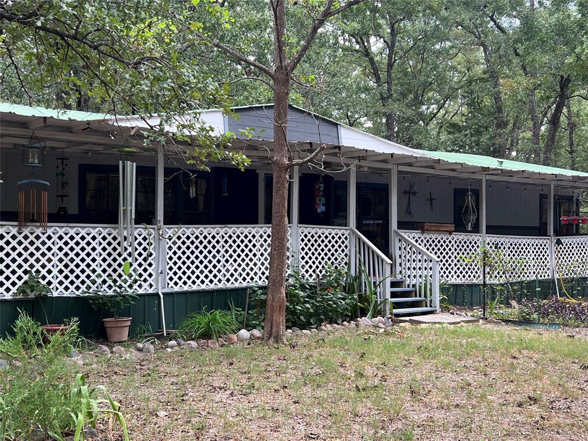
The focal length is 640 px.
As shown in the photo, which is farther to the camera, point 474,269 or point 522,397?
point 474,269

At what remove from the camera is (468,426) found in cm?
511

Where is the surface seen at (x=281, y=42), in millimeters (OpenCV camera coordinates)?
(-165, -2373, 8570)

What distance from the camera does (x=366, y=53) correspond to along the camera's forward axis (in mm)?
27188

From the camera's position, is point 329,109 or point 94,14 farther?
point 329,109

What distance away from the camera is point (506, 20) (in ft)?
83.6

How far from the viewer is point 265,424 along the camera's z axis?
513 cm

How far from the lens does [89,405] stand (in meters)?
4.50

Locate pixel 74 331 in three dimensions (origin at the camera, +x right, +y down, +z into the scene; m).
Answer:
(-2.77, 1.40, 8.12)

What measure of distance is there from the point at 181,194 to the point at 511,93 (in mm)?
14983

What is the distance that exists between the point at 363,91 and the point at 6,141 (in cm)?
1801

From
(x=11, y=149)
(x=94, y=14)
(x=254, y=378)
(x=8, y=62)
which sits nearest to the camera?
(x=94, y=14)

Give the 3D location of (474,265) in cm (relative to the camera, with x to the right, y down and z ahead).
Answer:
(377, 94, 1345)

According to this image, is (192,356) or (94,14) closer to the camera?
(94,14)

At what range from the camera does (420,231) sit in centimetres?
1259

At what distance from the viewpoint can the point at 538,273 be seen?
14.5m

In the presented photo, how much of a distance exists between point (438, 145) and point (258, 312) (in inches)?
711

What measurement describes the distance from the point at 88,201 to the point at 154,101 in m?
7.03

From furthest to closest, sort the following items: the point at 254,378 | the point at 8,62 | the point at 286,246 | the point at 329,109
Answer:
the point at 329,109
the point at 8,62
the point at 286,246
the point at 254,378

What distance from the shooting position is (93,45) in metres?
5.84

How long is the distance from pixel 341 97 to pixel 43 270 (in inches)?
712

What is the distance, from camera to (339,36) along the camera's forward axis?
26.5 m

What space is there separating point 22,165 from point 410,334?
7.55 m
